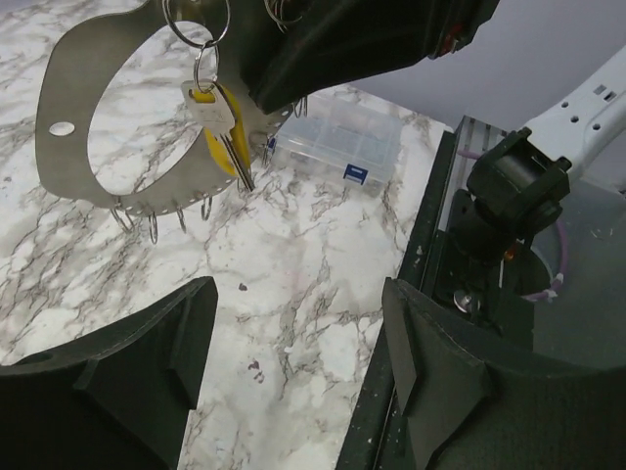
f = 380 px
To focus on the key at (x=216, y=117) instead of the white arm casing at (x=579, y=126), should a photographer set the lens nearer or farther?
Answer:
nearer
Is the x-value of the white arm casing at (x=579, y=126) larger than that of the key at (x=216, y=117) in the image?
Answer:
yes
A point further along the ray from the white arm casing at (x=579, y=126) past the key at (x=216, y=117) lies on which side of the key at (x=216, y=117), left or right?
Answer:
left
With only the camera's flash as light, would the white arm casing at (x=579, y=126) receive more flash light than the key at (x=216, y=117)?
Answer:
no
